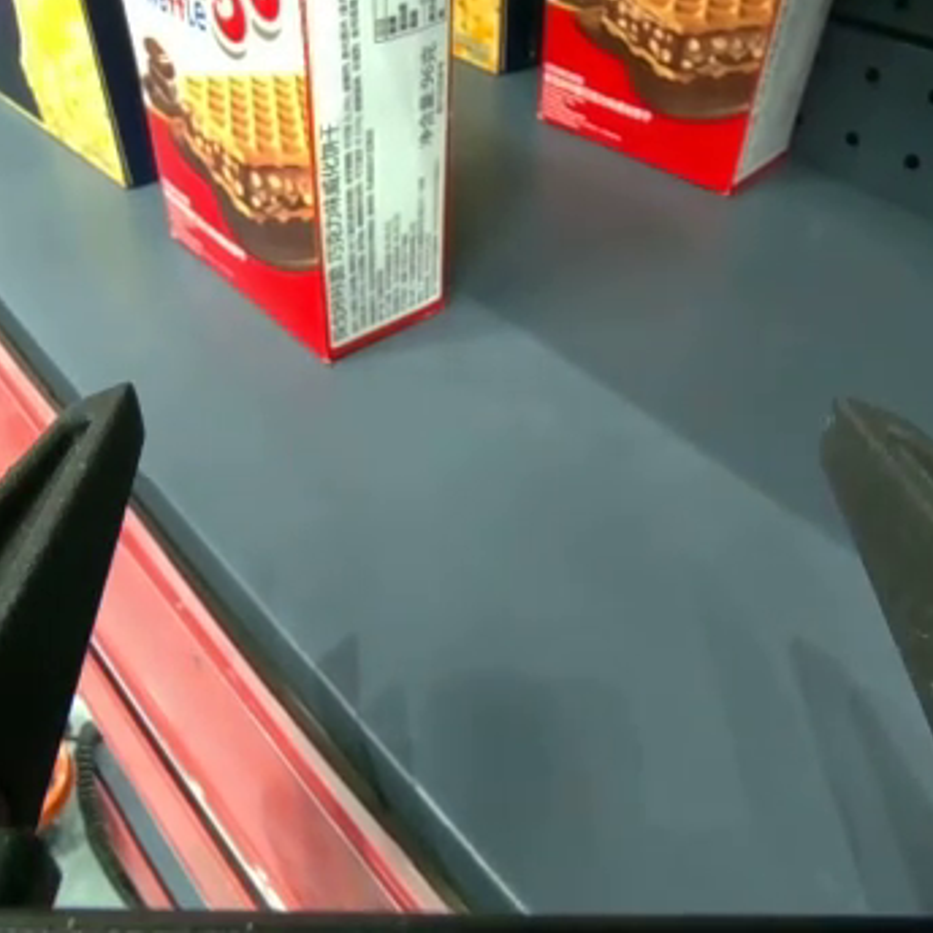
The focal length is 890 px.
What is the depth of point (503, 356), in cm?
27.3
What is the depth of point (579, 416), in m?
0.26
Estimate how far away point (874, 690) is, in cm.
19.8
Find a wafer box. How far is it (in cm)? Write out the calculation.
Pixel: (679, 33)
Opposite edges: (545, 61), (805, 76)
Span in pixels = √((805 − 545)² + (76 − 61)²) = 260 px
Actual span ≈ 9.9 cm
Depth = focal length × actual span / span in pixels = 890 × 9.9 / 260 = 33.9 cm
